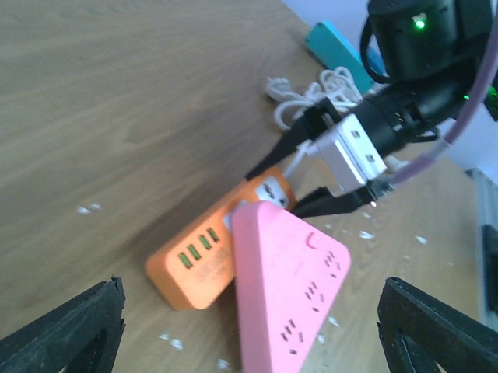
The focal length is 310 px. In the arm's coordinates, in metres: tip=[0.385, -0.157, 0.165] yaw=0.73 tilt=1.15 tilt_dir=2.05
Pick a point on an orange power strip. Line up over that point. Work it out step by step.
Orange power strip: pixel (191, 271)
Spot straight below the gripper: (140, 361)
Gap right in the image ≈ 0.017 m
Gap up in the image ≈ 0.053 m
Image right, in the arm's axes = (cos(yaw), sin(yaw)) = (cos(0.73), sin(0.73)) = (0.745, 0.667)
Image up, in the arm's axes = (-sin(yaw), cos(yaw)) = (-0.667, 0.745)
Move = gap right × image right + gap up × image up = 0.017 × (0.745, 0.667) + 0.053 × (-0.667, 0.745) = (-0.023, 0.051) m
Target = tip + move = (0.385, -0.157) + (-0.023, 0.051) = (0.362, -0.106) m
Distance to move = √((-0.023)² + 0.051²) = 0.056 m
Lined up before the move (within 0.02 m)? 0.056 ≥ 0.02, so no
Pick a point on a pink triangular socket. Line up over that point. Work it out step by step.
Pink triangular socket: pixel (291, 267)
Spot straight below the gripper: (140, 361)
Gap right in the image ≈ 0.094 m
Gap up in the image ≈ 0.065 m
Image right, in the arm's axes = (cos(yaw), sin(yaw)) = (cos(0.73), sin(0.73)) = (0.745, 0.667)
Image up, in the arm's axes = (-sin(yaw), cos(yaw)) = (-0.667, 0.745)
Move = gap right × image right + gap up × image up = 0.094 × (0.745, 0.667) + 0.065 × (-0.667, 0.745) = (0.027, 0.111) m
Target = tip + move = (0.385, -0.157) + (0.027, 0.111) = (0.412, -0.046) m
Distance to move = √(0.027² + 0.111²) = 0.114 m
Lined up before the move (within 0.02 m)? 0.114 ≥ 0.02, so no
